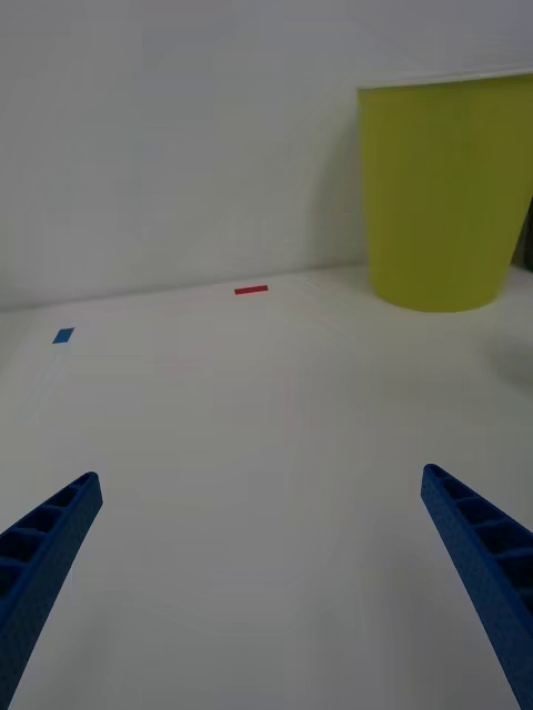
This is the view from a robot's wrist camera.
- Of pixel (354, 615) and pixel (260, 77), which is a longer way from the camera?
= pixel (260, 77)
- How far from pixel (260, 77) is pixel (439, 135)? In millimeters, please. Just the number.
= 232
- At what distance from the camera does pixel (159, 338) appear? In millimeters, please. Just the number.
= 504
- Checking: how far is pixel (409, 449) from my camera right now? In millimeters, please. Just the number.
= 316
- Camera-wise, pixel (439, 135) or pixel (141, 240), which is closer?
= pixel (439, 135)
